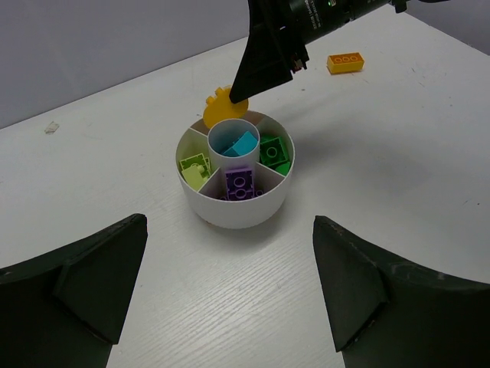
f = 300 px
**Question:** Reading across the image the way English is read, which one comes later, the purple lego at (x=239, y=179) or the orange lego at (x=346, y=63)?
A. the purple lego B. the orange lego
**Answer:** B

**Question:** Reading the objects left to right like words in a sentence, does the purple lego at (x=239, y=179) come before or after the orange lego at (x=346, y=63)?
A. after B. before
**Answer:** B

**Question:** Going from the top of the image toward the bottom, which do you get to later: the orange lego at (x=346, y=63) or the green lego at (x=274, y=155)?
A. the green lego B. the orange lego
**Answer:** A

**Question:** In a depth map coloured red for near and blue for far, would the orange lego at (x=346, y=63) be redder than the purple lego at (x=239, y=179)?
A. yes B. no
**Answer:** B

